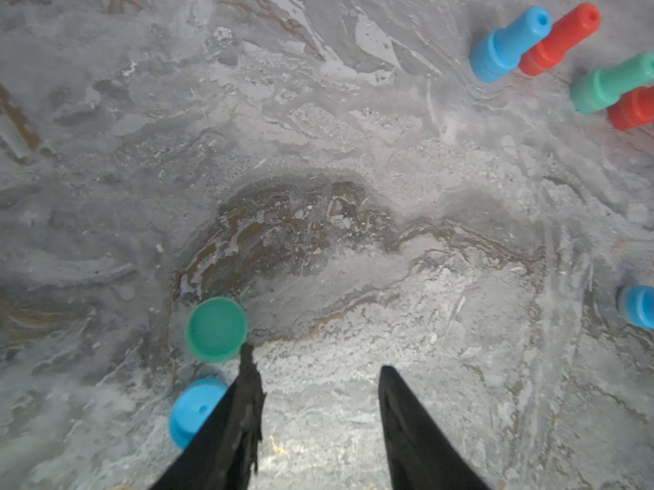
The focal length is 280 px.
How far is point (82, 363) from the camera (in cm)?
11.9
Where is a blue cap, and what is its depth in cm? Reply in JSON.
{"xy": [195, 411], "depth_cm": 12.2}
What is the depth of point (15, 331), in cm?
11.5
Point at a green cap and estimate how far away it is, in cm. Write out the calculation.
Location: (215, 329)
Edges: (190, 314), (242, 344)
Span in the image = sqrt((242 - 190)^2 + (344 - 314)^2) = 60 px
Physical span ≈ 2.6 cm
Distance from the camera = focal length * physical span / span in the image = 280 * 2.6 / 60 = 12.1 cm
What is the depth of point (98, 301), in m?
0.123
